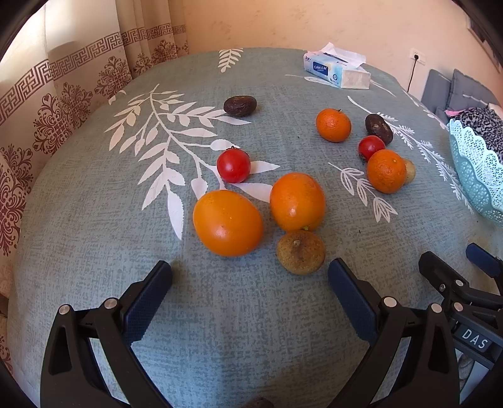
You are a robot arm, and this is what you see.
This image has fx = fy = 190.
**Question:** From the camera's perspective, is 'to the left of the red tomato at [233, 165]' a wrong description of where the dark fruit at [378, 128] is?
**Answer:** yes

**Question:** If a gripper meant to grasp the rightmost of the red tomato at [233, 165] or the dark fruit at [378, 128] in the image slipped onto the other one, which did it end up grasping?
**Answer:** the red tomato

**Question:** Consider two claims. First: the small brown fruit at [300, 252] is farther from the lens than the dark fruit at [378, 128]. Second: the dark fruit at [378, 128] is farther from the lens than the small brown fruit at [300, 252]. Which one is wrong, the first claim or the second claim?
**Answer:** the first claim

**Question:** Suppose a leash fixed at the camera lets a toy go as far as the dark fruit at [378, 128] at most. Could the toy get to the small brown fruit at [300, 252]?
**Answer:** yes

